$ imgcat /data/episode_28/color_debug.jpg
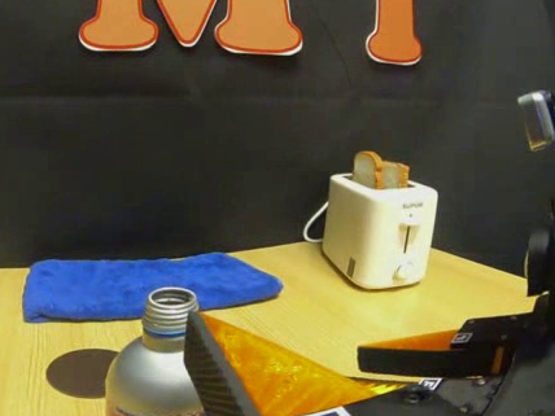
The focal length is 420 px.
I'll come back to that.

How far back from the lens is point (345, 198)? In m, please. 0.575 m
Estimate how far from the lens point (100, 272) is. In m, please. 0.445 m
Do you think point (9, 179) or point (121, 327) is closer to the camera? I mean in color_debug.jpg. Point (121, 327)
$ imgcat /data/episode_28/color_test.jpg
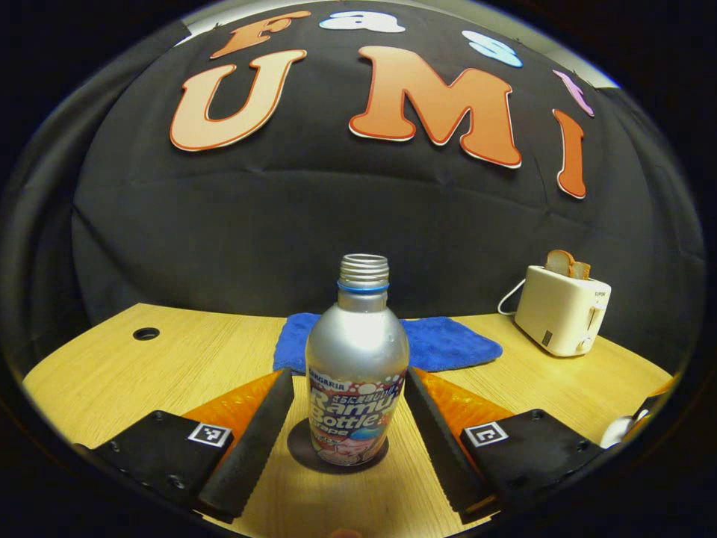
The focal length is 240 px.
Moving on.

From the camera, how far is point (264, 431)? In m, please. 0.083 m
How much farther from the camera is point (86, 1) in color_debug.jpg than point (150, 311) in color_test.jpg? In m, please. 0.082 m
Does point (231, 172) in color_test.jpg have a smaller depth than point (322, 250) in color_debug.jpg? Yes
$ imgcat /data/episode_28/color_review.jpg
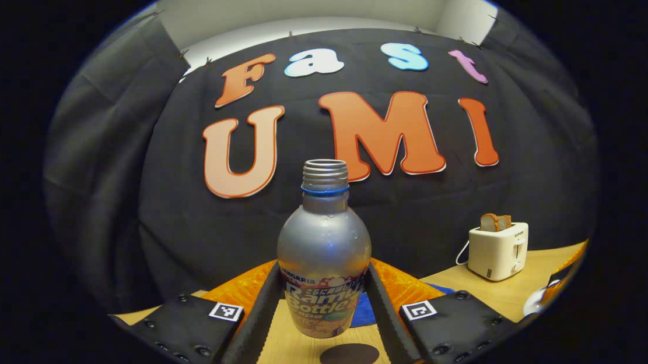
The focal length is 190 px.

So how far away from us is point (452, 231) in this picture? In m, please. 0.462 m
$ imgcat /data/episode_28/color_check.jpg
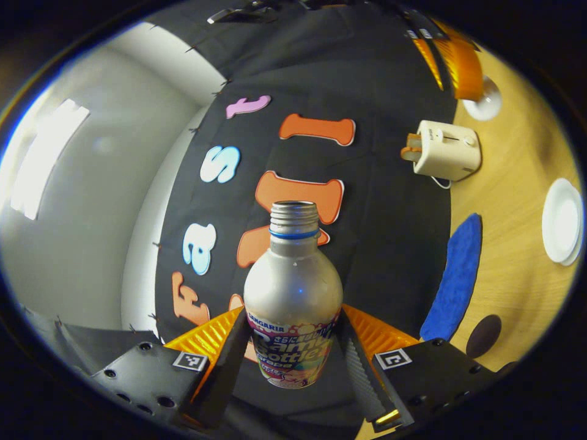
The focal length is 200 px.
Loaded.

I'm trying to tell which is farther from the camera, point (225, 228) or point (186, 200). Point (186, 200)
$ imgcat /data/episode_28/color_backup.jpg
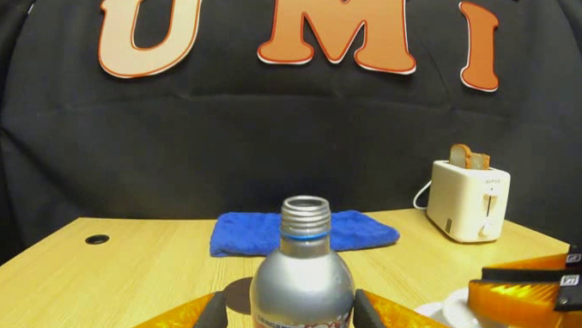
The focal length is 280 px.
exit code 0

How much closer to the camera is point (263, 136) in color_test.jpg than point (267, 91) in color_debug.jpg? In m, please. 0.281 m
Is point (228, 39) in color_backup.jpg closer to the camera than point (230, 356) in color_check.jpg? No
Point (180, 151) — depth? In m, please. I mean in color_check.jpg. 2.255 m
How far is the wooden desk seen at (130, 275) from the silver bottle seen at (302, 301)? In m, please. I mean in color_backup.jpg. 0.308 m
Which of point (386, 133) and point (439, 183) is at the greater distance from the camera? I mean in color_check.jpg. Point (386, 133)
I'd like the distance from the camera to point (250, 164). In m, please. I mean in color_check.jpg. 0.743 m
